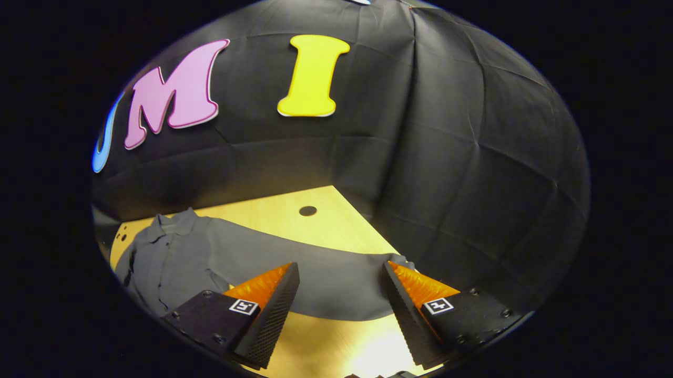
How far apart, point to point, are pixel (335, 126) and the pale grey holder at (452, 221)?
can't see any pale grey holder
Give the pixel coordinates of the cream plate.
cream plate not visible
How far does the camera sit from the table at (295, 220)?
44.3cm
